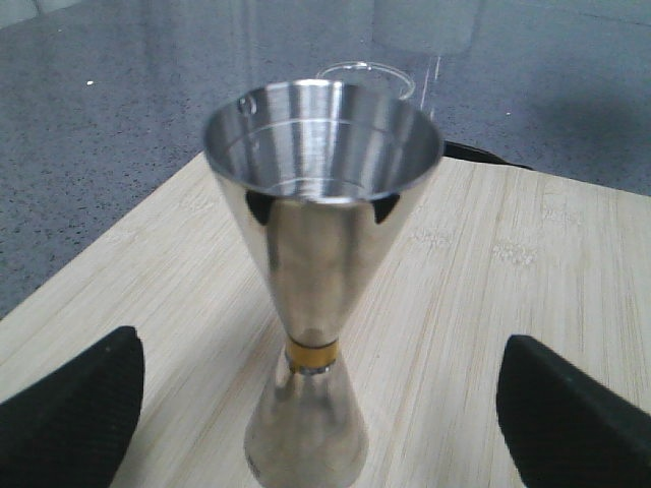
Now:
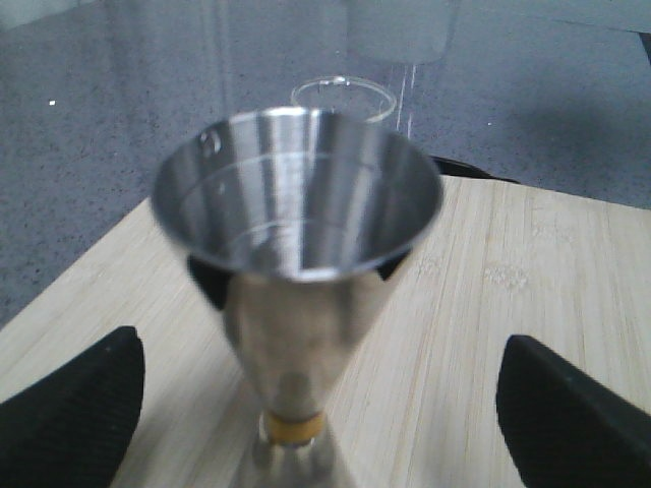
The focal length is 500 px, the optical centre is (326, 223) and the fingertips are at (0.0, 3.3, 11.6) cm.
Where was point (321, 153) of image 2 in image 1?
[342, 119]
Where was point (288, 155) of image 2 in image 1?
[313, 120]
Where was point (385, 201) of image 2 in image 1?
[392, 159]
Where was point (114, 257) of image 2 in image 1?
[149, 222]
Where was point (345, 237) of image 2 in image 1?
[359, 191]
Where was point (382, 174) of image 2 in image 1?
[391, 136]
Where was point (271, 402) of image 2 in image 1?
[295, 327]
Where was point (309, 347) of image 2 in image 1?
[328, 268]
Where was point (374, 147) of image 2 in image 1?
[386, 114]
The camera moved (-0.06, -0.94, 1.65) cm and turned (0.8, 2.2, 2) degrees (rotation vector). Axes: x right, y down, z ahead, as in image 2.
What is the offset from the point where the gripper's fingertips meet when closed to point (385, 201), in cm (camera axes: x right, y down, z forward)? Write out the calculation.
In image 1: (392, 159)
Lens distortion: small
Without the rotation = (392, 159) rotated by (-0.8, -2.2, -2) degrees = (370, 164)
Parallax in y = 164 - 201 = -37 px
Pixels from centre = 164 - 223 = -59 px
Depth = (focal length * move down - pixels from centre * move ahead) / parallax = (500 * (-0.94) - (-59) * 1.65) / (-37) = (-470 - (-97.35)) / (-37) = -372.65 / (-37) = 10.1 cm
Right of the camera = (x - centre x) * depth / focal length = (385 - 326) * 10.1 / 500 = 1.2 cm
Down from the camera = (y - centre y) * depth / focal length = (201 - 223) * 10.1 / 500 = -0.4 cm
From the fingertips = (right, down, depth) - fingertips = (1.2, -0.4, 10.1) - (0.0, 3.3, 11.6) = (1.2, -3.7, -1.5) cm
Between the fingers? no
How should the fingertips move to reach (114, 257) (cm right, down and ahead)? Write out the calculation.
In image 1: (149, 222)
Lens distortion: small
Without the rotation = (149, 222) rotated by (-0.8, -2.2, -2) degrees = (127, 236)
Parallax in y = 236 - 257 = -21 px
Pixels from centre = 236 - 223 = 13 px
Depth = (focal length * move down - pixels from centre * move ahead) / parallax = (500 * (-0.94) - 13 * 1.65) / (-21) = (-470 - 21.45) / (-21) = -491.45 / (-21) = 23.4 cm
Right of the camera = (x - centre x) * depth / focal length = (114 - 326) * 23.4 / 500 = -9.9 cm
Down from the camera = (y - centre y) * depth / focal length = (257 - 223) * 23.4 / 500 = 1.6 cm
From the fingertips = (right, down, depth) - fingertips = (-9.9, 1.6, 23.4) - (0.0, 3.3, 11.6) = (-9.9, -1.7, 11.8) cm
Between the fingers? no
